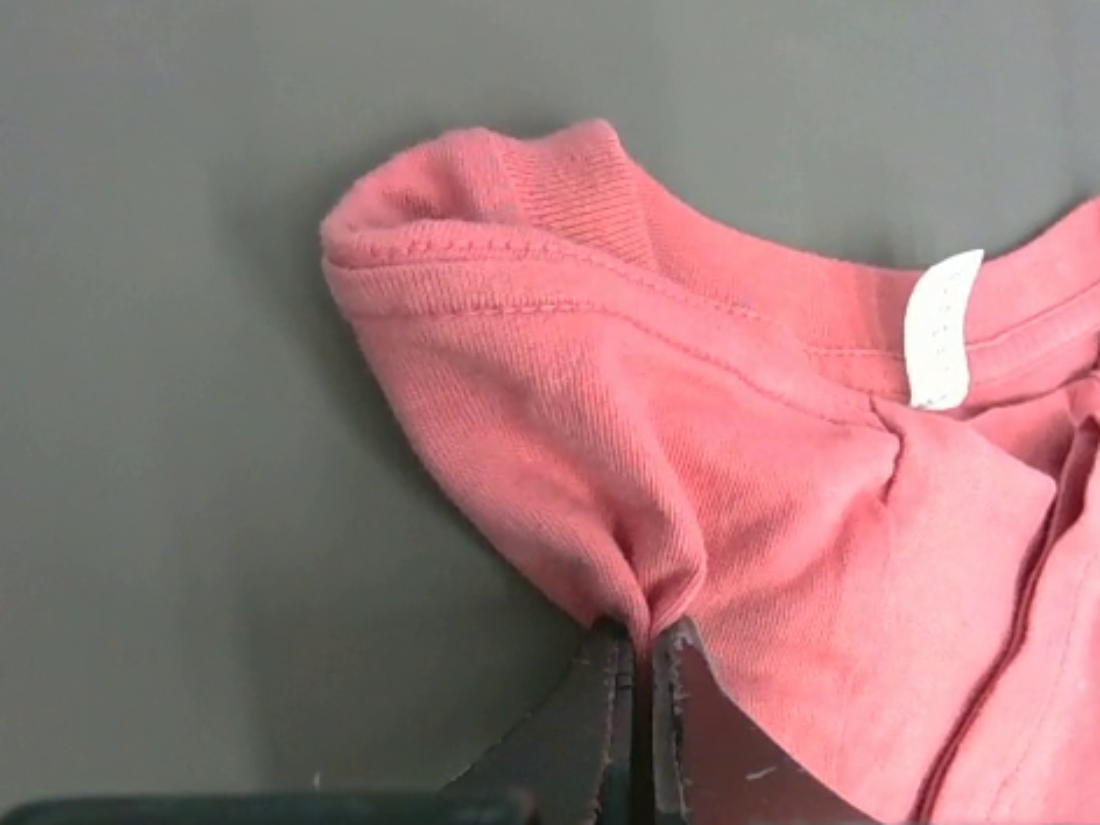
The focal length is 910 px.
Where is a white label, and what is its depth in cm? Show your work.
Pixel: (935, 350)
Edge pixels: (930, 409), (947, 258)
Apparent size = √((947 − 930)² + (409 − 258)²) = 152 px
Real size ≈ 3.1 cm
Depth = focal length × real size / apparent size = 910 × 3.1 / 152 = 18.6 cm
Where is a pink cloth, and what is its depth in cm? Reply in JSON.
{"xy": [965, 607], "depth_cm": 18.6}
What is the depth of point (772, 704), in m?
0.16
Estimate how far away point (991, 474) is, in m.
0.19
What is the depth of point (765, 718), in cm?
15.5
